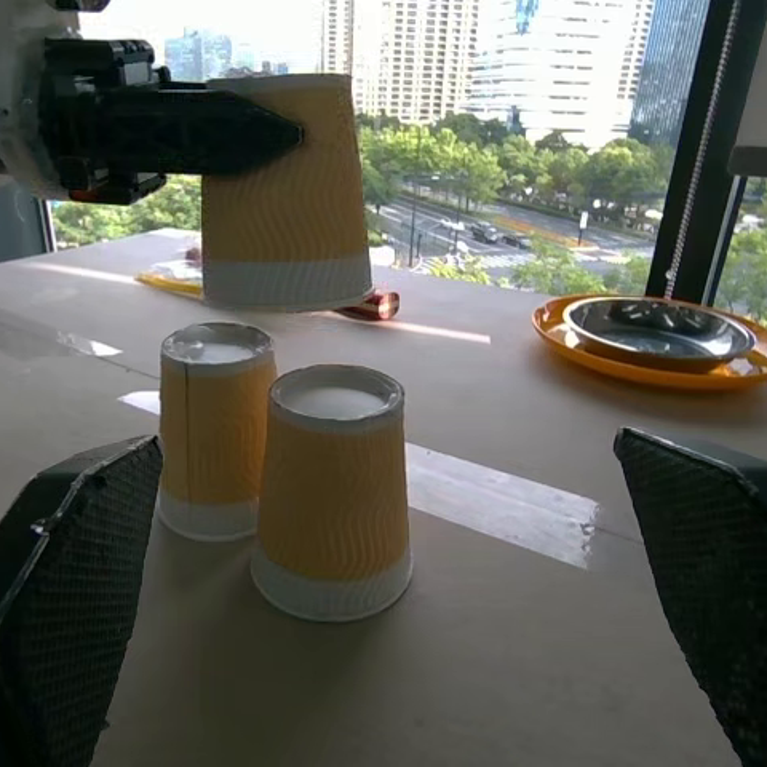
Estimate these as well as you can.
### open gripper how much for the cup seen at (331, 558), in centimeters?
5.9 cm.

